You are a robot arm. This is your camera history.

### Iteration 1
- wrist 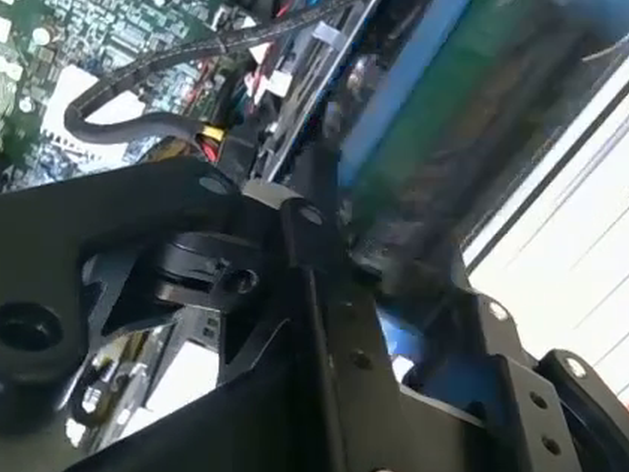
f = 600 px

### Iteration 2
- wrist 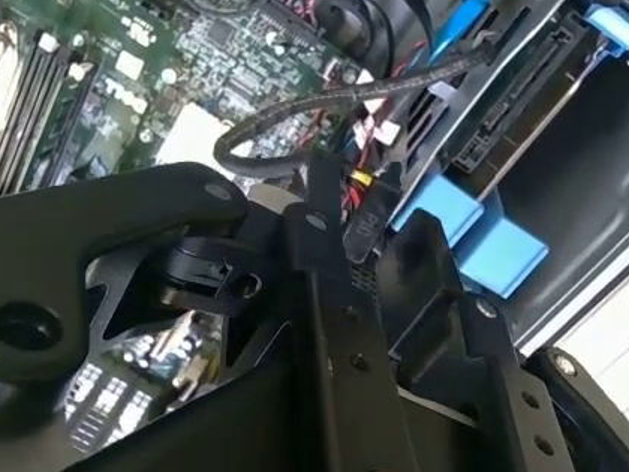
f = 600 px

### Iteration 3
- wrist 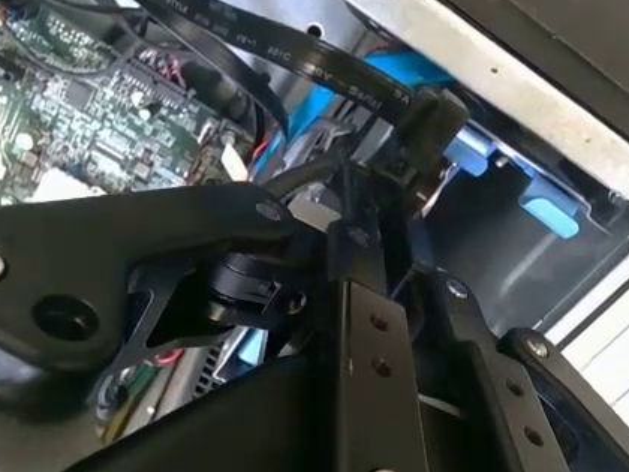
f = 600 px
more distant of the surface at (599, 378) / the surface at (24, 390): The surface at (599, 378).
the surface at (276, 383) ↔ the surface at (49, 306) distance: 3.1 centimetres.
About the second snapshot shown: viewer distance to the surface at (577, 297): 20.2 centimetres.
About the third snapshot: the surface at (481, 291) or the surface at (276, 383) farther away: The surface at (481, 291).
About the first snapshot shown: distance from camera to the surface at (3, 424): 6.7 centimetres.
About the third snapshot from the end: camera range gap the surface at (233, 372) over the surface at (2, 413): 3.6 centimetres.
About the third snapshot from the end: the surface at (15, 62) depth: 32.3 centimetres.
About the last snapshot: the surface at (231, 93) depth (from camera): 29.6 centimetres.
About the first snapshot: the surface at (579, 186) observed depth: 36.2 centimetres.
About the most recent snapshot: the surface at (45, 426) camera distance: 7.2 centimetres.
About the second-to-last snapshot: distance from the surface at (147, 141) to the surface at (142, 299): 27.3 centimetres.
